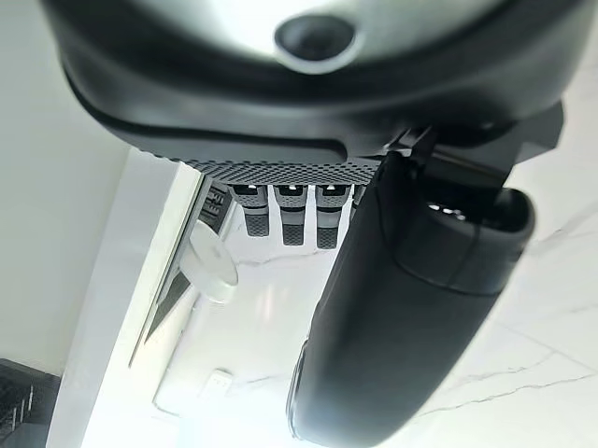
**Say the depth of the point at (138, 343). No need to be exact. Reply in plain English.**
The point at (138, 343) is at a depth of 36 cm.

**Report the depth value at the point at (137, 189). No need to be exact. Reply in plain English.**
From the viewpoint of this photo, the point at (137, 189) is 24 cm away.

**Please report the distance between the lens and the point at (424, 372). No need to be exact. Reply in plain English.**
From where the picture was taken, the point at (424, 372) is about 7 cm away.

**Compute the norm of the vector from the point at (424, 372) to the point at (71, 81). No need to be exact. Reply in plain English.**
The straight-line distance between the point at (424, 372) and the point at (71, 81) is 10 cm.

**How far is the point at (183, 148) from me, looking through this camera? No need to be exact. Reply in plain English.**
The point at (183, 148) is at a depth of 7 cm.

**Tell me the distance between the camera and the point at (449, 327). No need to be exact. Reply in plain English.**
From where the picture was taken, the point at (449, 327) is about 6 cm away.

**Distance of the point at (71, 81) from the lens? No need to be exact. Reply in plain English.**
The depth of the point at (71, 81) is 5 cm.

**In the actual world, the point at (137, 189) is how far from the point at (183, 148)? No need to be exact. Reply in plain English.**
Straight-line distance, the point at (137, 189) to the point at (183, 148): 21 cm.

